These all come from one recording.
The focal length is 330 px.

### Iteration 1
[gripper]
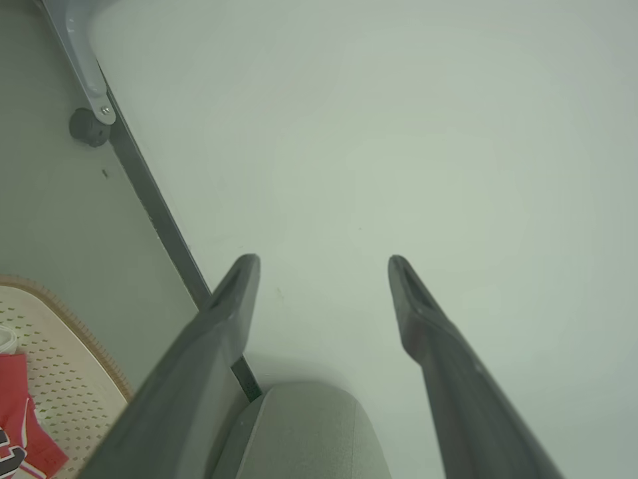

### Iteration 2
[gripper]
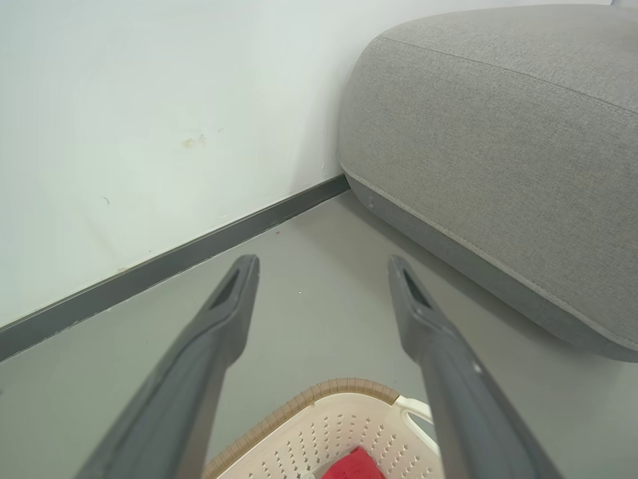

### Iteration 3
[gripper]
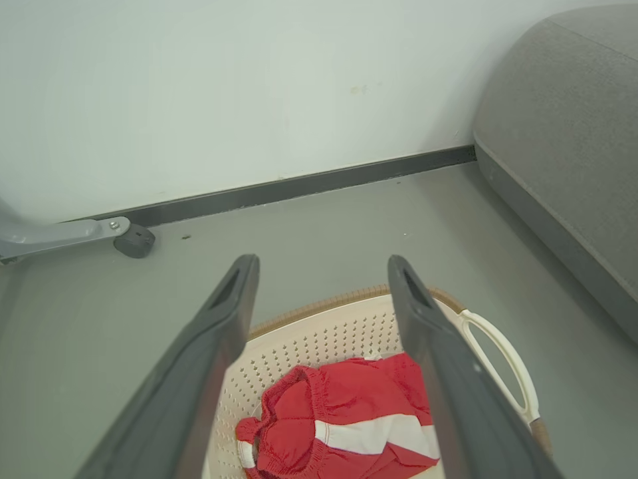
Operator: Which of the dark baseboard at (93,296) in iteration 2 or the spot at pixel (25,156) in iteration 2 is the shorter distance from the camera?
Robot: Checking the dark baseboard at (93,296) in iteration 2 against the spot at pixel (25,156) in iteration 2, the one with less depth is the spot at pixel (25,156) in iteration 2.
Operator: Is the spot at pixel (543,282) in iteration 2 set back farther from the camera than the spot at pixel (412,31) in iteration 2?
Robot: No.
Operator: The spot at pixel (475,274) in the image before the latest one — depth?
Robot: Relative to the camera, the spot at pixel (475,274) in the image before the latest one sits at a depth of 46.3 cm.
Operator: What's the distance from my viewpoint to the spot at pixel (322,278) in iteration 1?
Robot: The distance from the camera to the spot at pixel (322,278) in iteration 1 comes out to 66.9 cm.
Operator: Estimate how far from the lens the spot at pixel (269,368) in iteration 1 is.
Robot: Relative to the camera, the spot at pixel (269,368) in iteration 1 sits at a depth of 78.8 cm.
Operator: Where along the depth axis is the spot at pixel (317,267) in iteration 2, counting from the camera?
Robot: The camera sees the spot at pixel (317,267) in iteration 2 at a depth of 54.8 cm.
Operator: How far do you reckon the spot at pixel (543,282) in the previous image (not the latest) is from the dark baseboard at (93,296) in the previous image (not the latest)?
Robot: The segment joining the spot at pixel (543,282) in the previous image (not the latest) and the dark baseboard at (93,296) in the previous image (not the latest) has a length of 58.9 cm.
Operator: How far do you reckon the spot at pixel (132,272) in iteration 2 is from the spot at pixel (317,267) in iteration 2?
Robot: The spot at pixel (132,272) in iteration 2 and the spot at pixel (317,267) in iteration 2 are 28.2 cm apart.
